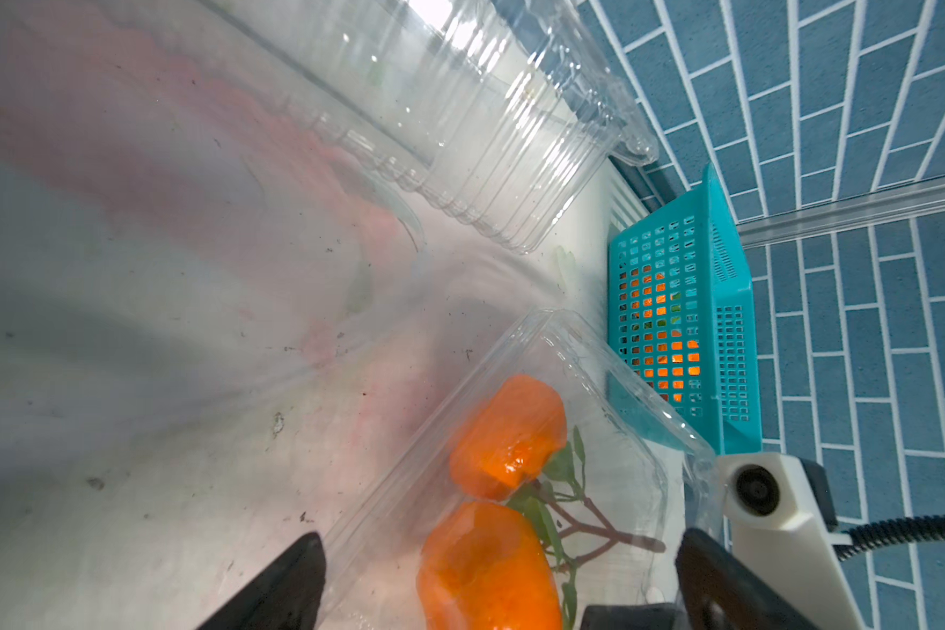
(1) Quick one: lateral offset from the jaws to the teal basket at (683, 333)?
Solution: Right by 6.1 inches.
(2) How much reach is still needed along the approach axis to get level with the teal basket?
Solution: 8.4 inches.
